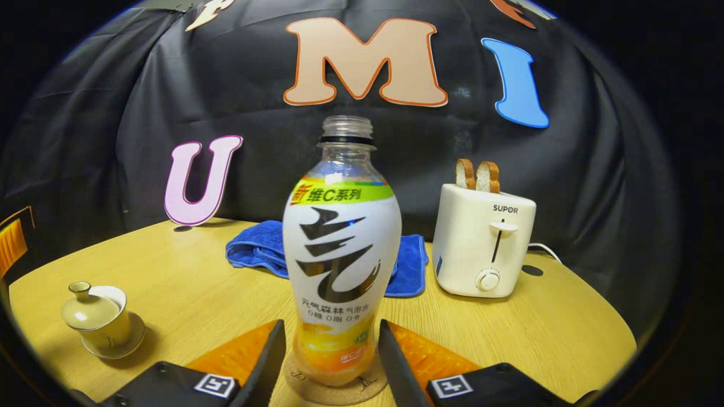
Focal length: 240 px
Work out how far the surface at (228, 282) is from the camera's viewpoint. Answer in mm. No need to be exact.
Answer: 250 mm.
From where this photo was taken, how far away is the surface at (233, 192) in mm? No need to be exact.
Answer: 559 mm.
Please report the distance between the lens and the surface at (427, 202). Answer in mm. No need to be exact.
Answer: 473 mm.
